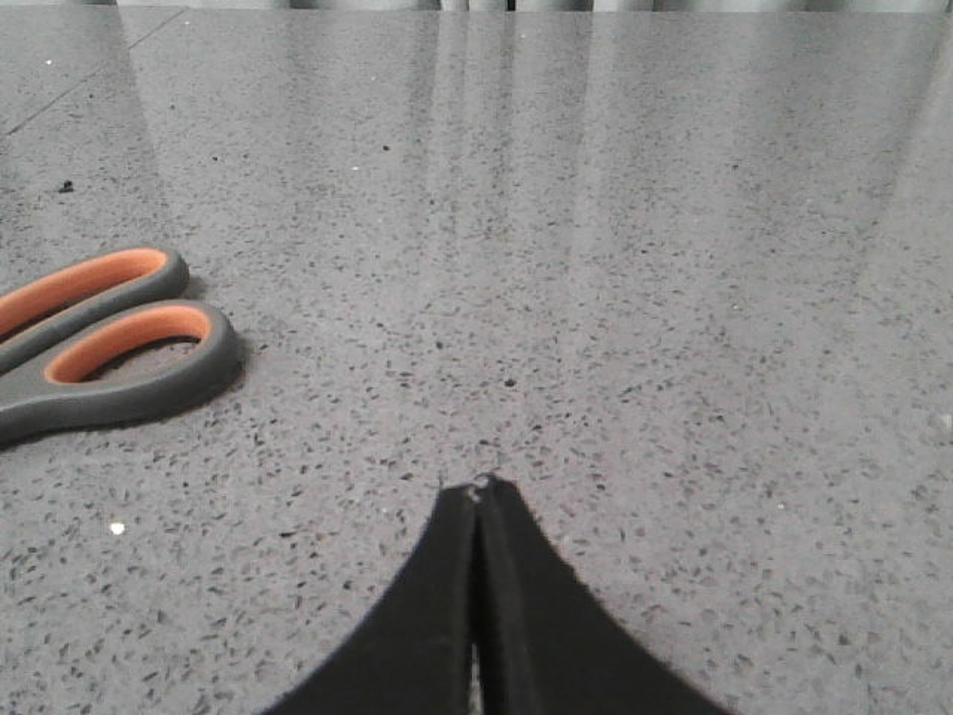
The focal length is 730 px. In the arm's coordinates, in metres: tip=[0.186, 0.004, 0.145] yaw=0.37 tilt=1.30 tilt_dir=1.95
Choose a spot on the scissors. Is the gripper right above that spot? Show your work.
Scissors: at (78, 319)
Spot straight below the gripper: (496, 670)
Gap right in the image: about -0.116 m
Gap up in the image: about 0.104 m
Image right, in the arm's axes = (cos(yaw), sin(yaw)) = (cos(0.37), sin(0.37)) = (0.932, 0.362)
Image up, in the arm's axes = (-sin(yaw), cos(yaw)) = (-0.362, 0.932)
Move = gap right * image right + gap up * image up = -0.116 * (0.932, 0.362) + 0.104 * (-0.362, 0.932) = (-0.146, 0.055) m
New position = tip + move = (0.186, 0.004) + (-0.146, 0.055) = (0.040, 0.059) m
Distance to move = sqrt((-0.146)^2 + 0.055^2) = 0.156 m
Lined up (within 0.02 m)? 0.156 >= 0.02, so no
